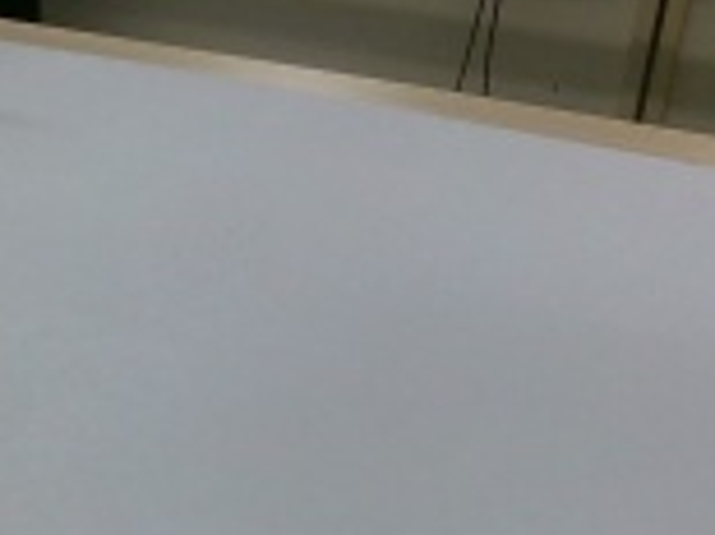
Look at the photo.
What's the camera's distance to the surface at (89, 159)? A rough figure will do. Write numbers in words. Forty-one centimetres
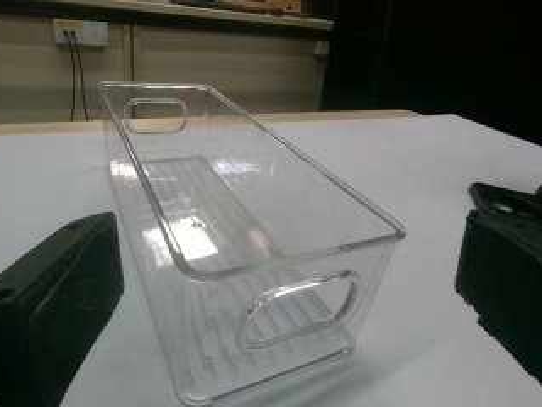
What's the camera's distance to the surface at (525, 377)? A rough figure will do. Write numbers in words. Twenty centimetres
